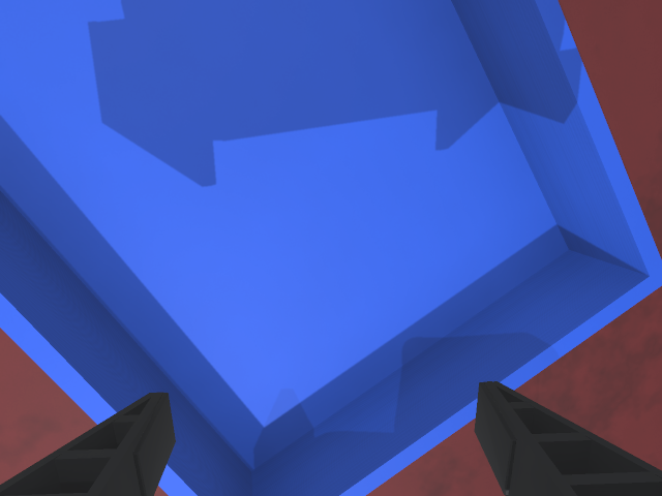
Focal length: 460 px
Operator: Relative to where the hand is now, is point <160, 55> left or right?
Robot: Left, judging by the image.
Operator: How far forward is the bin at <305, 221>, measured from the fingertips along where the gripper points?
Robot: 3.9 inches along the approach axis.
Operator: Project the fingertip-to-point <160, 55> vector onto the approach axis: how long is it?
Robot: Still 3.7 inches.
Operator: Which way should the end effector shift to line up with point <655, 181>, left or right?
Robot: For point <655, 181>, it's right.
